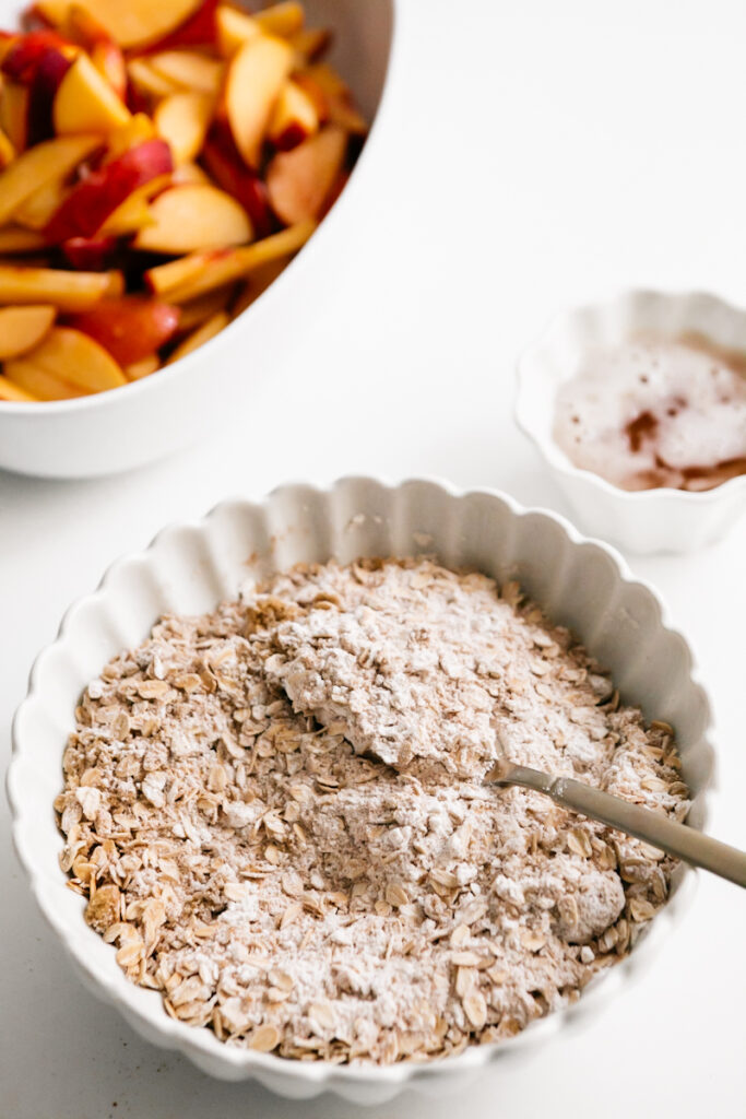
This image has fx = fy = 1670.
The pile of oats and flour has a width of 161 mm.
The estimated length of the sliced peach at column 223, row 264 is 55 mm.
The real-world distance between the sliced peach at column 223, row 264 and the pile of oats and flour at column 359, row 816 is approximately 192 mm.
Of the two, the pile of oats and flour and the sliced peach at column 223, row 264, the farther is the sliced peach.
